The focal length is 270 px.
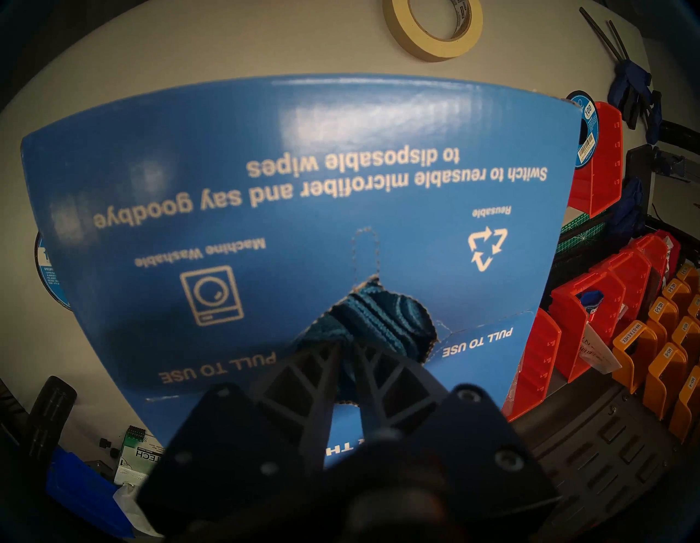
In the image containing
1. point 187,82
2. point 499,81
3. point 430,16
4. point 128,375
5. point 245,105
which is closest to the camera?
point 245,105

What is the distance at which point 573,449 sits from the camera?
0.984ft

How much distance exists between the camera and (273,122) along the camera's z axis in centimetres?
6.5

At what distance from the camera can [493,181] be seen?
0.09 meters

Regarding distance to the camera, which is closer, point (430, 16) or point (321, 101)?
point (321, 101)

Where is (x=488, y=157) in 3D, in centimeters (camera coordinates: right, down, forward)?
(4.7, -3.7, 8.2)

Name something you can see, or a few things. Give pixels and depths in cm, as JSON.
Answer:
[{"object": "shop towel", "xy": [383, 314], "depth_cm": 9.9}]

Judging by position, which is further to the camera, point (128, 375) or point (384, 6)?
point (384, 6)

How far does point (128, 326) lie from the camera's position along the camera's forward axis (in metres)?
0.08

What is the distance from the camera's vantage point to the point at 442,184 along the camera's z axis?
0.08 meters

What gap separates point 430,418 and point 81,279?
0.11 metres

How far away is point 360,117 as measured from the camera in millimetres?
69

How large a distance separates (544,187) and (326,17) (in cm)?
27.8

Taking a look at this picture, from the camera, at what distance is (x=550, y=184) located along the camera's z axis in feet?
0.30

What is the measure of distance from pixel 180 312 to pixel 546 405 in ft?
1.72

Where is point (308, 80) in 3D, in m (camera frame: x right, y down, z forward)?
(-0.009, -0.048, 0.063)

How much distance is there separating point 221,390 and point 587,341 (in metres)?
0.48

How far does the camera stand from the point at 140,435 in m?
0.37
